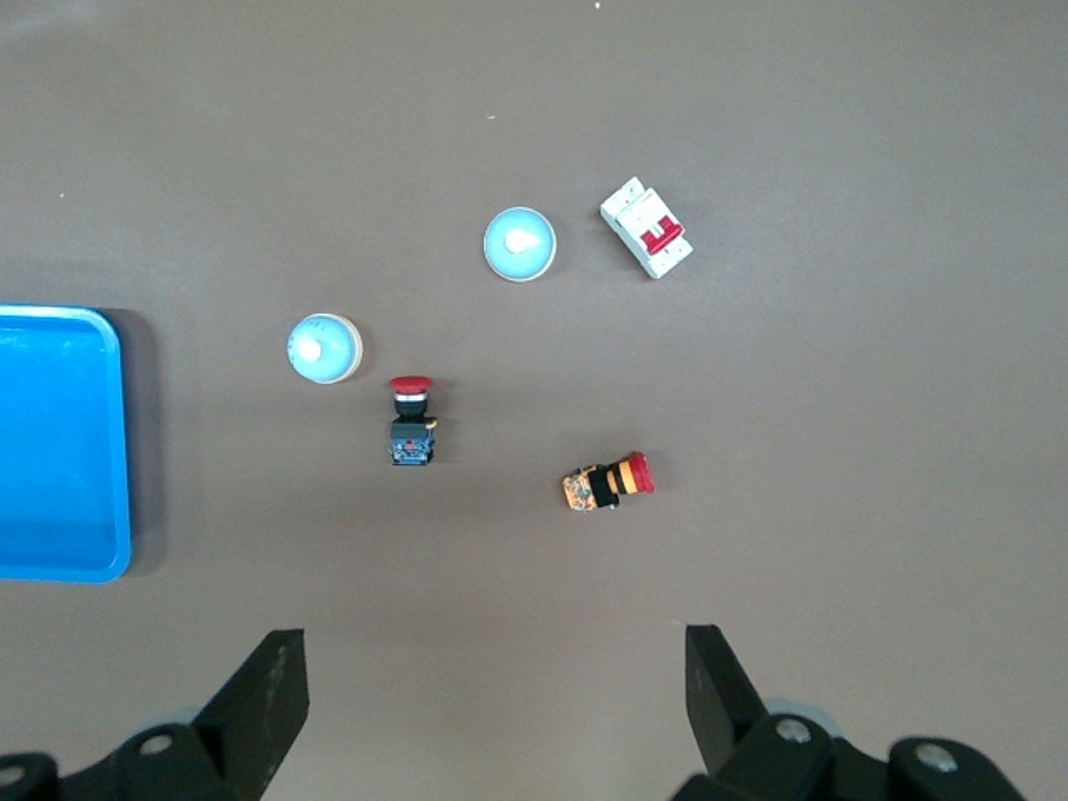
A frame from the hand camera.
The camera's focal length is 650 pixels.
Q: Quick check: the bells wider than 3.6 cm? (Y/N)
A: Y
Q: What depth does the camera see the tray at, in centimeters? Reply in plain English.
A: Approximately 62.3 cm.
